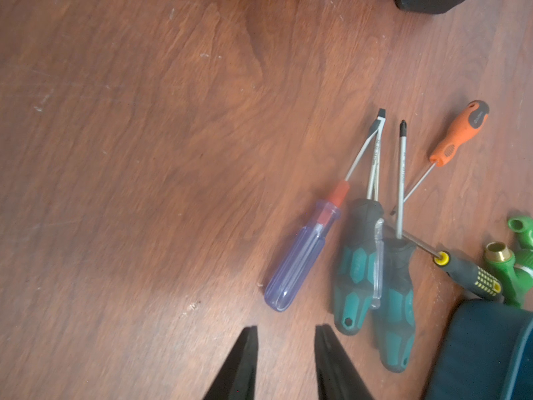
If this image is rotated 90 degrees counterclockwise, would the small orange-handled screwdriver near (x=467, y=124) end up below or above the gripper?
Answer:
above
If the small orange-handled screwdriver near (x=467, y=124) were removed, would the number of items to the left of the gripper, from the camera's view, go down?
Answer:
no
